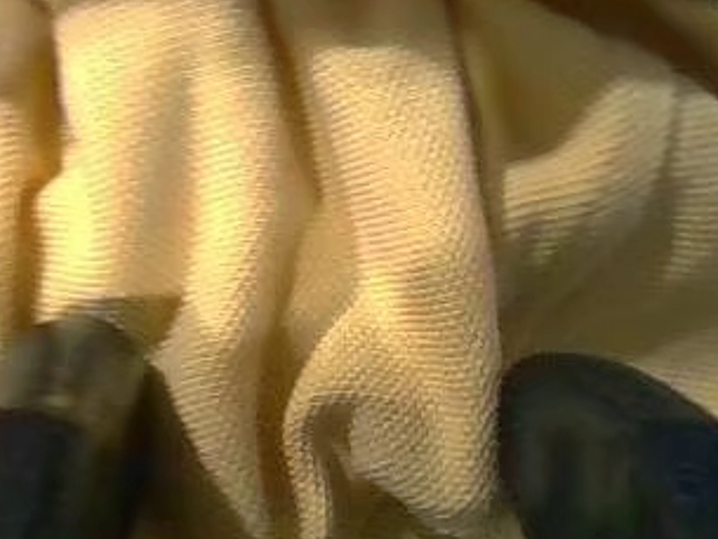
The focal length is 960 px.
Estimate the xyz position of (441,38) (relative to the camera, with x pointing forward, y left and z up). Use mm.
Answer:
(96, -8, 22)

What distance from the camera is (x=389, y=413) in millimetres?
93

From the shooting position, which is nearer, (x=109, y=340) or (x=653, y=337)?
(x=109, y=340)

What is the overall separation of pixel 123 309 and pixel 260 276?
1.4 cm

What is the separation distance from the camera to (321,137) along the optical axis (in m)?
0.095

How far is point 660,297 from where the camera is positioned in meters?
0.111

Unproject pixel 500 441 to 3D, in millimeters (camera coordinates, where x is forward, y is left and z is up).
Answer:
(94, -14, -17)

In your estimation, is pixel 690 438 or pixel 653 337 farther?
pixel 653 337

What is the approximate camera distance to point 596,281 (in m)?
0.108

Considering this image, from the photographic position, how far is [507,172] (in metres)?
0.099

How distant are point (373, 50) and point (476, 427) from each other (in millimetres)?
38

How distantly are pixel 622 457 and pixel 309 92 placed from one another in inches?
1.78

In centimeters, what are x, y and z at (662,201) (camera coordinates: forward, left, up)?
(10.6, -3.2, 0.7)

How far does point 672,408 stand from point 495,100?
3.6cm

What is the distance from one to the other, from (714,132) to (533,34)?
24 mm

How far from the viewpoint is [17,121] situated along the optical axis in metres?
0.096

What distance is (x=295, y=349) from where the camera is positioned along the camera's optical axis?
0.094m

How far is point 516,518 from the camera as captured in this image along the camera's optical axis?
0.313 ft

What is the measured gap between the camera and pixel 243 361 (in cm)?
9.2

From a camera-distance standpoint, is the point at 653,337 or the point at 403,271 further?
the point at 653,337

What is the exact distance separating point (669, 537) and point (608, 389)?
0.022 m
